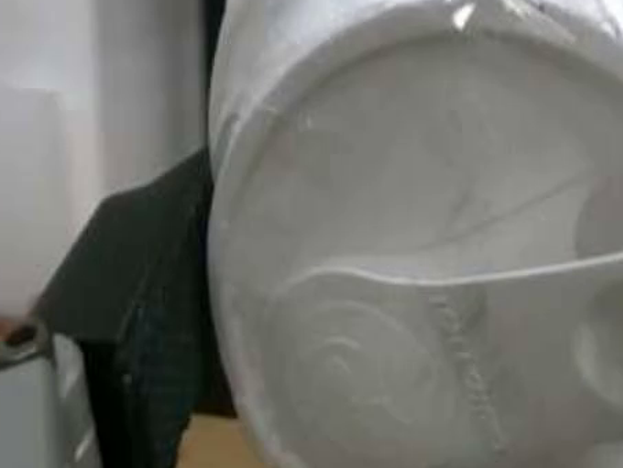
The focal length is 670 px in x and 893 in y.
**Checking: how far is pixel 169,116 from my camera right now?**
Relative to the camera, pixel 169,116 sits at a depth of 91.5 centimeters.

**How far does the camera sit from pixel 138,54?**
The picture puts pixel 138,54 at a depth of 83.2 centimeters.

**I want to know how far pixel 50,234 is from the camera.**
By my estimate, pixel 50,234 is 78.8 centimeters from the camera.

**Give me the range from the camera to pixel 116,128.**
Seen from the camera, pixel 116,128 lies at a depth of 81.0 centimeters.

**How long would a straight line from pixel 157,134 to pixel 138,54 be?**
The real-world distance between pixel 157,134 and pixel 138,54 is approximately 8.8 centimeters.

